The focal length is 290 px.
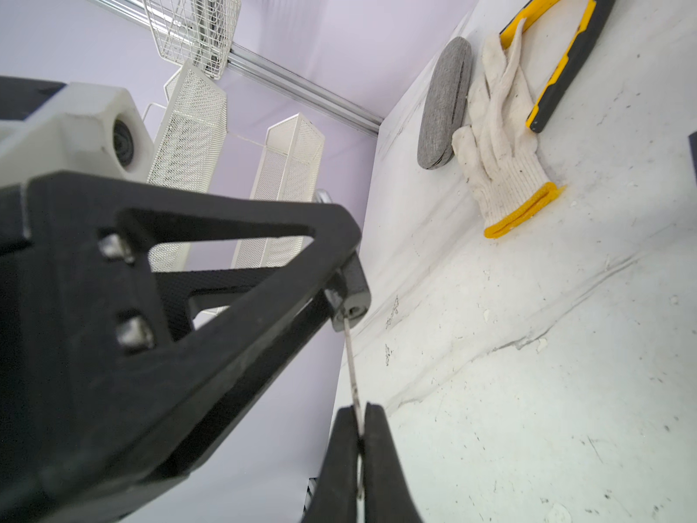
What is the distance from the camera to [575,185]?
0.684ft

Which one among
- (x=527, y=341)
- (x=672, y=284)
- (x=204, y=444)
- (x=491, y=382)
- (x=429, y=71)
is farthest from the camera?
(x=429, y=71)

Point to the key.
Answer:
(350, 362)

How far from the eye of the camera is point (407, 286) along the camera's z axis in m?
0.396

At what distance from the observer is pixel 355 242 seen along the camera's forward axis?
0.095 m

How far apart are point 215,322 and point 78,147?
9.4 centimetres

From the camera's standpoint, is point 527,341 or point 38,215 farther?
point 527,341

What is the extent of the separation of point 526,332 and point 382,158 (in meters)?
0.467

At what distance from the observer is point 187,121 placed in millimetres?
470

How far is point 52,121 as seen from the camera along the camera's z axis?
0.102 metres

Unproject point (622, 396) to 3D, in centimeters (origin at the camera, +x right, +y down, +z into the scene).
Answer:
(15.1, 6.9, 15.8)

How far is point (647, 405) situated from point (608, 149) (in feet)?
0.492

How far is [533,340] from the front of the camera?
21.2cm

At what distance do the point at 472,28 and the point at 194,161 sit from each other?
46.1cm

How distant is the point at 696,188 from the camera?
147mm

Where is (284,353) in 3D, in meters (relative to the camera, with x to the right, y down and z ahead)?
(-0.023, 0.031, 0.107)

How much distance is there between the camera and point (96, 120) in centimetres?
10.7

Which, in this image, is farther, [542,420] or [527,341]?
[527,341]
